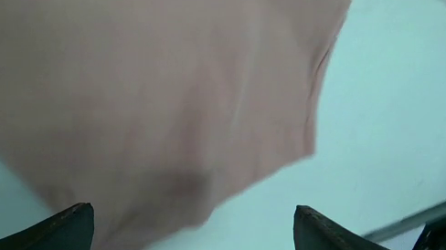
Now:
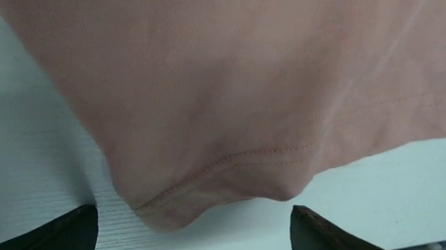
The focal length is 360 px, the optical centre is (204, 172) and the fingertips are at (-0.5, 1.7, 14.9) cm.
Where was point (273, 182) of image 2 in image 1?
[187, 215]
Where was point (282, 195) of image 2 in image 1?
[196, 225]
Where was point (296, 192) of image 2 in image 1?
[203, 223]
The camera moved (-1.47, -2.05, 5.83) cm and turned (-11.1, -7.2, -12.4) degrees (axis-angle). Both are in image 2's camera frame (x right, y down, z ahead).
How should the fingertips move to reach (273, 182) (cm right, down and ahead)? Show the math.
Match in image 1: (187, 215)
Lens distortion: small
Corrected for the turn = (187, 215) rotated by (11.1, 7.2, 12.4) degrees = (231, 146)
Shift in x = 231 - 273 = -42 px
Pixels from centre = 231 - 204 = 27 px
Depth = (focal length * move right - pixels from centre * move ahead) / shift = (360 * (-1.47) - 27 * 5.83) / (-42) = (-529.2 - 157.41) / (-42) = -686.61 / (-42) = 16.3 cm
Right of the camera = (x - centre x) * depth / focal length = (273 - 204) * 16.3 / 360 = 3.1 cm
Down from the camera = (y - centre y) * depth / focal length = (182 - 172) * 16.3 / 360 = 0.5 cm
From the fingertips = (right, down, depth) - fingertips = (3.1, 0.5, 16.3) - (-0.5, 1.7, 14.9) = (3.6, -1.2, 1.4) cm
Between the fingers? no
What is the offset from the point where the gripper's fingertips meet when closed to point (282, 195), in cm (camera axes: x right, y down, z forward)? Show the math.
Match in image 1: (196, 225)
Lens distortion: small
Corrected for the turn = (196, 225) rotated by (11.1, 7.2, 12.4) degrees = (237, 157)
Shift in x = 237 - 282 = -45 px
Pixels from centre = 237 - 204 = 33 px
Depth = (focal length * move right - pixels from centre * move ahead) / shift = (360 * (-1.47) - 33 * 5.83) / (-45) = (-529.2 - 192.39) / (-45) = -721.59 / (-45) = 16.0 cm
Right of the camera = (x - centre x) * depth / focal length = (282 - 204) * 16.0 / 360 = 3.5 cm
Down from the camera = (y - centre y) * depth / focal length = (195 - 172) * 16.0 / 360 = 1.0 cm
From the fingertips = (right, down, depth) - fingertips = (3.5, 1.0, 16.0) - (-0.5, 1.7, 14.9) = (4.0, -0.7, 1.1) cm
Between the fingers? maybe
